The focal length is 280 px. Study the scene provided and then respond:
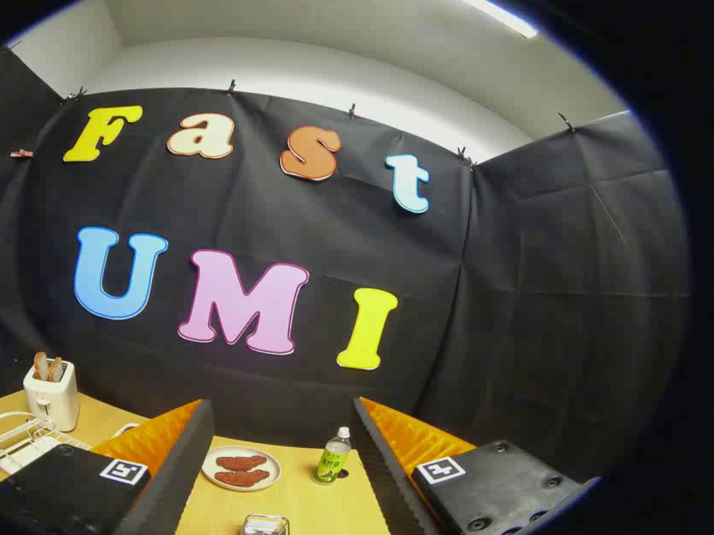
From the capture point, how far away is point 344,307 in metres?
0.90

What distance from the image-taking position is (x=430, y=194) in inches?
43.10

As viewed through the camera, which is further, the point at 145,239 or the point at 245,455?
the point at 145,239

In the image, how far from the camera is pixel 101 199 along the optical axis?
2.018 feet

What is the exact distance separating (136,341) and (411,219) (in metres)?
1.06

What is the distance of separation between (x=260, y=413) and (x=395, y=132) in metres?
1.33

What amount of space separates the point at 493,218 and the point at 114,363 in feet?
4.94

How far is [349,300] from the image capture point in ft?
2.99

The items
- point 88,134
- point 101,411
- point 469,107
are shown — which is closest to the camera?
point 101,411

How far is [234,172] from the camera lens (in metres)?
0.80

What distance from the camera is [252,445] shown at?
2.025 ft

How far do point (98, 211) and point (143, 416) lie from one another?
789mm

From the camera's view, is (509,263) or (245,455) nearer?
(245,455)

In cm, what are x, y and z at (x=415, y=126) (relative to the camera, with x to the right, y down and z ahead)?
(31.4, -74.5, 114.8)

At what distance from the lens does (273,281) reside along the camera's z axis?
2.679 feet

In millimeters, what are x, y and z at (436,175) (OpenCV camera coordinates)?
(356, -445, 1121)

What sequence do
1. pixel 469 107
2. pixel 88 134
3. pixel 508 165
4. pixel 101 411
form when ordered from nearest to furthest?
pixel 101 411, pixel 88 134, pixel 508 165, pixel 469 107

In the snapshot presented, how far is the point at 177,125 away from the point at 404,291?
42.08 inches

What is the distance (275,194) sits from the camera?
33.46 inches

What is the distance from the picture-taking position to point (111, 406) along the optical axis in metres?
0.51

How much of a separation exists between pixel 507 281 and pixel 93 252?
141.1 cm

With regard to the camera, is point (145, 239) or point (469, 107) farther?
point (469, 107)

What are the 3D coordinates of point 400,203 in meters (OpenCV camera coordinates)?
(0.172, -0.271, 1.030)
